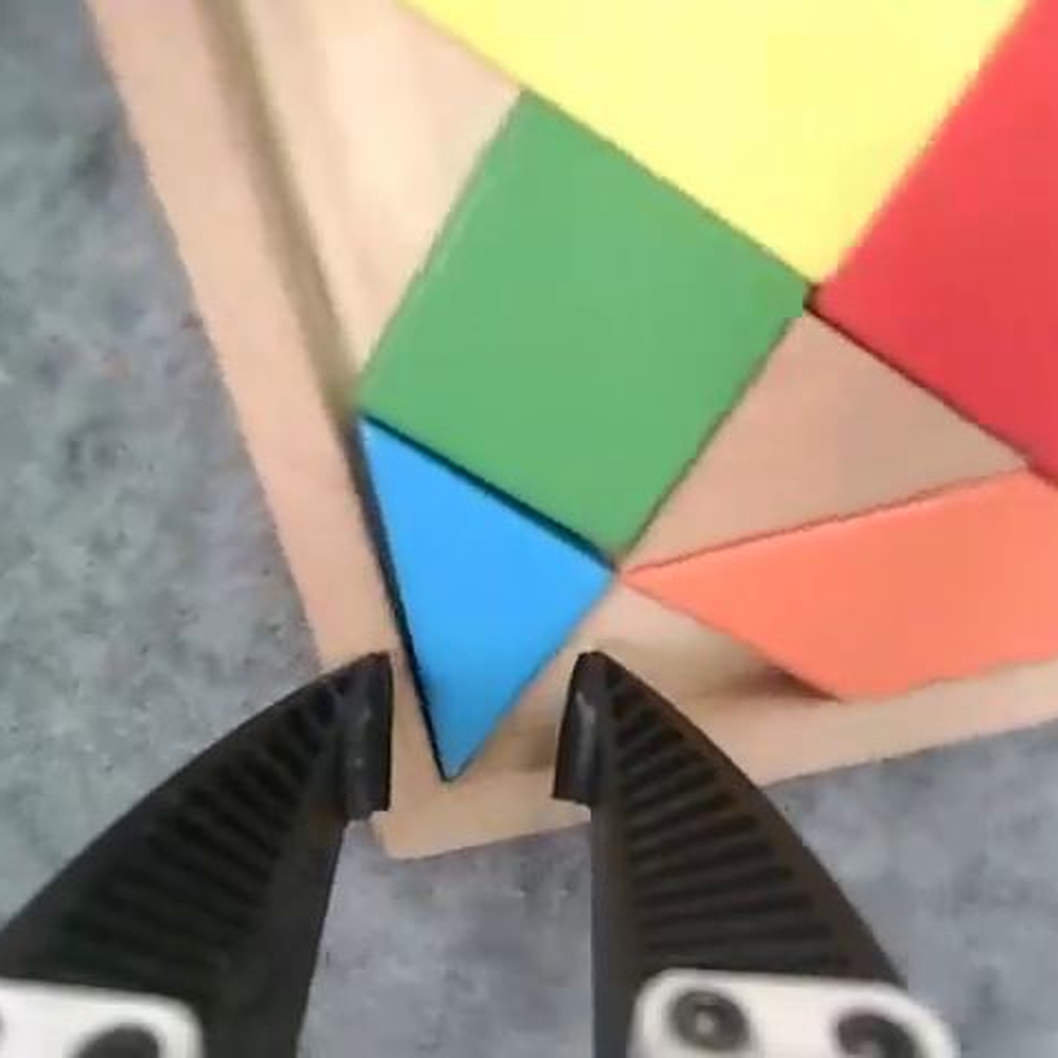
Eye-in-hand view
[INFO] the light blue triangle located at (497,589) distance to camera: 12 cm
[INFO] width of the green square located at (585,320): 4 cm
